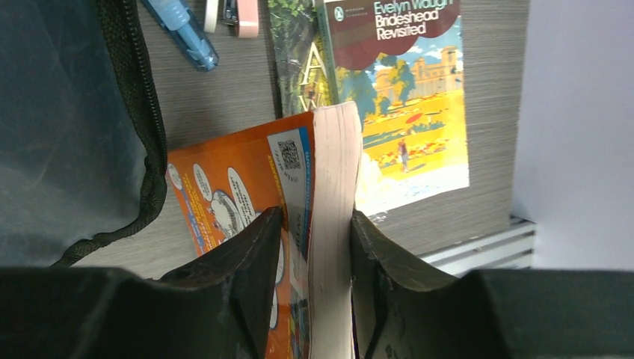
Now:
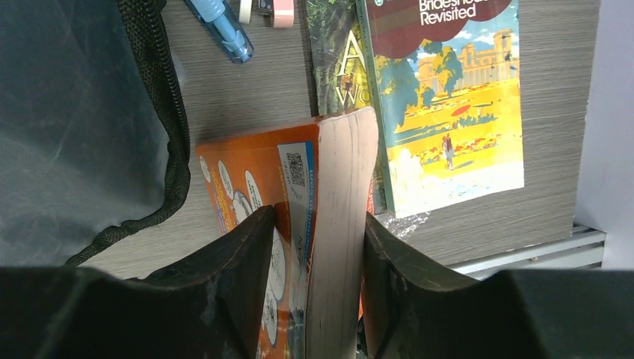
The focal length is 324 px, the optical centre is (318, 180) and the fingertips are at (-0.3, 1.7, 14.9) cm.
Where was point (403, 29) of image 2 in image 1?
[361, 43]
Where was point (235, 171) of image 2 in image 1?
[215, 171]
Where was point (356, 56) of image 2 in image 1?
[318, 66]
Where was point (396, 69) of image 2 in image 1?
[356, 79]
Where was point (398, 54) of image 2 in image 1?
[358, 66]
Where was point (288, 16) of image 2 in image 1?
[252, 26]
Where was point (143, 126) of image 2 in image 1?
[120, 143]
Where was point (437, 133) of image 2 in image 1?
[393, 139]
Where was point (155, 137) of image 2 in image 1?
[132, 152]
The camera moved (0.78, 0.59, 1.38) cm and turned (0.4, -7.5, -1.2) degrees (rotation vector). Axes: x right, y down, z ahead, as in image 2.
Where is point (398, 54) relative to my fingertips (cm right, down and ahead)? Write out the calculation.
In image 1: (358, 66)
Lens distortion: small
With the camera's turn undone = (358, 66) rotated by (-0.4, 7.5, 1.2) degrees = (404, 67)
Disparity in y = 67 − 54 = 13 px
Pixels from centre = 67 − 180 = -113 px
Depth = (focal length × move down − pixels from centre × move ahead) ÷ disparity = (324 × 0.59 − (-113) × 1.38) ÷ 13 = (191.16 − (-155.94)) ÷ 13 = 347.1 ÷ 13 = 26.7 cm
Right of the camera = (x − centre x) × depth ÷ focal length = (398 − 318) × 26.7 ÷ 324 = 6.6 cm
Down from the camera = (y − centre y) × depth ÷ focal length = (54 − 180) × 26.7 ÷ 324 = -10.4 cm
From the fingertips = (right, down, depth) − fingertips = (6.6, -10.4, 26.7) − (-0.3, 1.7, 14.9) = (6.9, -12.1, 11.8) cm
Between the fingers? no
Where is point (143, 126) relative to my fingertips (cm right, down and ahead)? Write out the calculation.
In image 1: (120, 143)
Lens distortion: small
With the camera's turn undone = (120, 143) rotated by (-0.4, 7.5, 1.2) degrees = (175, 144)
Disparity in x = 175 − 143 = 32 px
Pixels from centre = 175 − 318 = -143 px
Depth = (focal length × move right − pixels from centre × move ahead) ÷ disparity = (324 × 0.78 − (-143) × 1.38) ÷ 32 = (252.72 − (-197.34)) ÷ 32 = 450.06 ÷ 32 = 14.1 cm
Right of the camera = (x − centre x) × depth ÷ focal length = (143 − 318) × 14.1 ÷ 324 = -7.6 cm
Down from the camera = (y − centre y) × depth ÷ focal length = (126 − 180) × 14.1 ÷ 324 = -2.4 cm
From the fingertips = (right, down, depth) − fingertips = (-7.6, -2.4, 14.1) − (-0.3, 1.7, 14.9) = (-7.3, -4.1, -0.8) cm
Between the fingers? no
